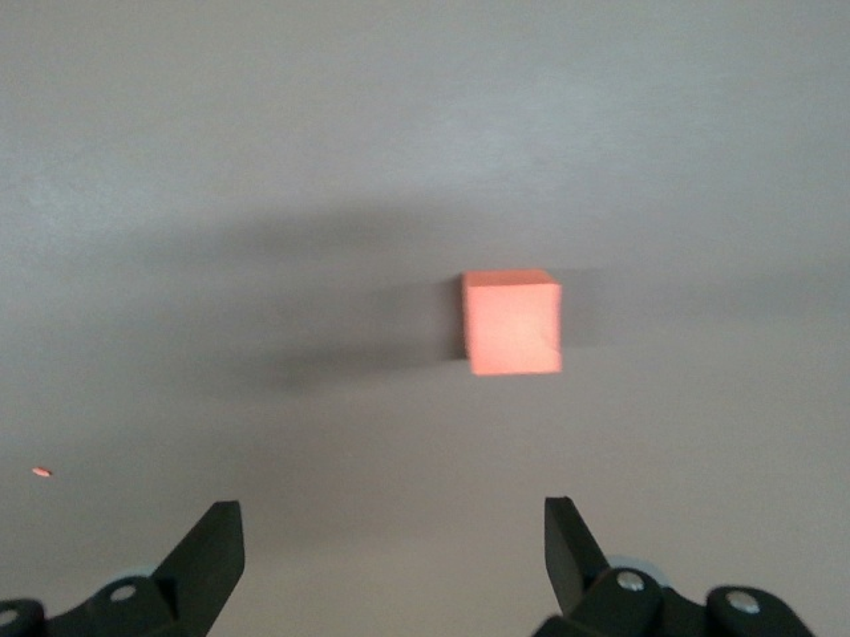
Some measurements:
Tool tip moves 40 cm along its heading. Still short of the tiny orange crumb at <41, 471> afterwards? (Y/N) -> N
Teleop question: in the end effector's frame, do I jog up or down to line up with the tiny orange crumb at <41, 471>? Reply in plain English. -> In the gripper's own frame, the vertical direction toward the tiny orange crumb at <41, 471> is down.
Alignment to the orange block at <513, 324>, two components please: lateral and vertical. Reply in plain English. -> 7.1 cm to the right and 3.5 cm up, then it's aligned.
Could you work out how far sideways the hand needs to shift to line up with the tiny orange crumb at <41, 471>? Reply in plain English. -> Roughly 33.1 cm to the left.
